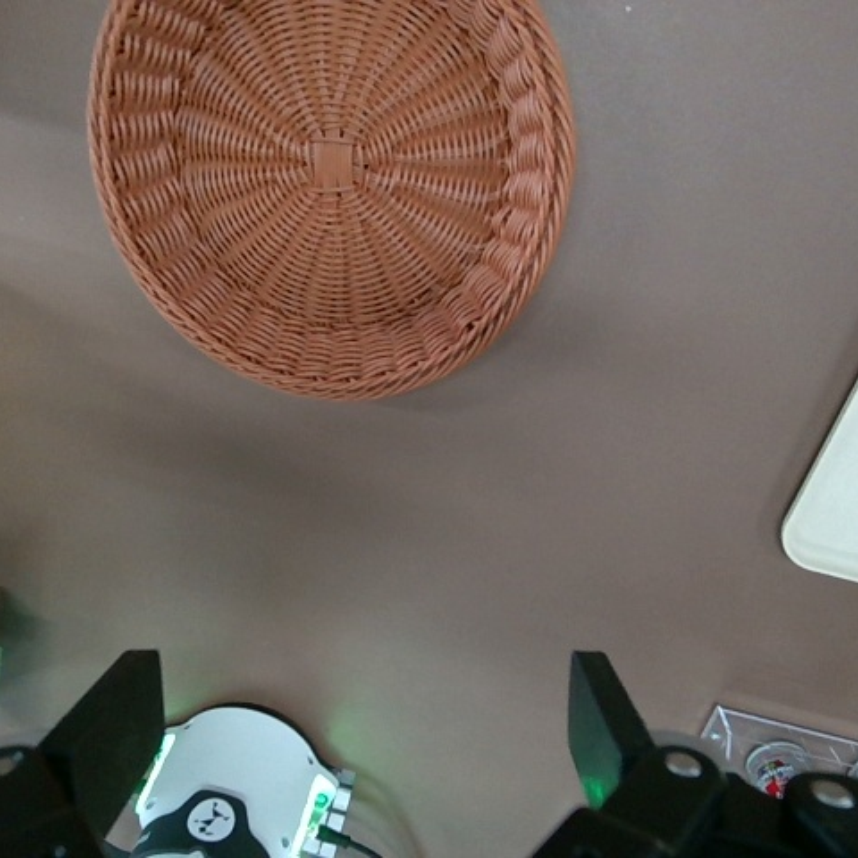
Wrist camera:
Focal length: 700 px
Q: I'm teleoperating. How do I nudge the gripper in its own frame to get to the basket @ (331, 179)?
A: 4.6 centimeters to the left / 17.1 centimeters up / 32.1 centimeters forward.
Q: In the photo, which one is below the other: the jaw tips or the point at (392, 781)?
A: The point at (392, 781).
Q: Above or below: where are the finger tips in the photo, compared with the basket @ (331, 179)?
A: Below.
